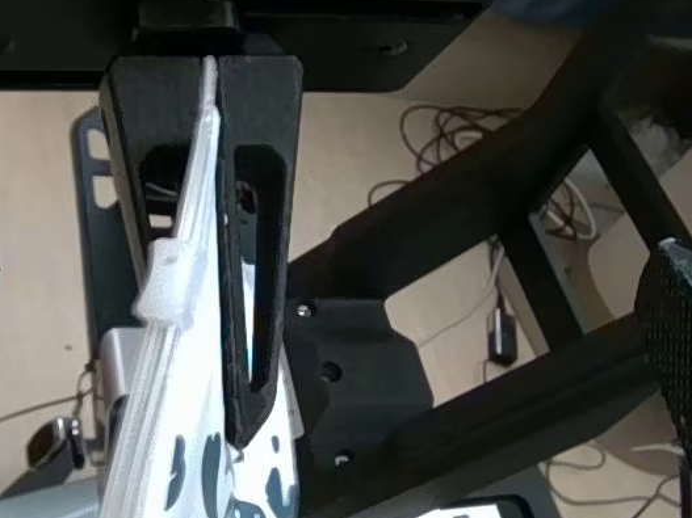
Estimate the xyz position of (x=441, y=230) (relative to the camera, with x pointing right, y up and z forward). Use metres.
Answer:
(0.033, 0.010, 0.303)

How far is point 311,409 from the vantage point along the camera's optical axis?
0.290 m

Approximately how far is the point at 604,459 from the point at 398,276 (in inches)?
53.59

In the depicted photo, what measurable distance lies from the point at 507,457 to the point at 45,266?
3.822ft

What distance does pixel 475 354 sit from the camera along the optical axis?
160.4cm

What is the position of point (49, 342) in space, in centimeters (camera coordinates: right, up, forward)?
(-43.5, -12.4, 121.9)

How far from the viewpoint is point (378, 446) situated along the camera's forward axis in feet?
0.885

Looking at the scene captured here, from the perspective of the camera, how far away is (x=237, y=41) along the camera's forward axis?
180 mm

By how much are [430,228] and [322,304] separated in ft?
0.155

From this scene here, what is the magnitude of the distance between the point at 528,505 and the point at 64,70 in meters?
0.451

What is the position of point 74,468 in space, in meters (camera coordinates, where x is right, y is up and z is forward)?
(-0.220, -0.170, 0.670)

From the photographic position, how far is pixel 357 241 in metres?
0.309

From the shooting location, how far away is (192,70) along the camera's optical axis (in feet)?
0.567

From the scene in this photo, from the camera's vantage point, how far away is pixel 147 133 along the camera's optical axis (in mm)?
166

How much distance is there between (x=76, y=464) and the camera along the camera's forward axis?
631 mm

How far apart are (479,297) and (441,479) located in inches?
57.90

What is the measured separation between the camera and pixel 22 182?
4.538ft
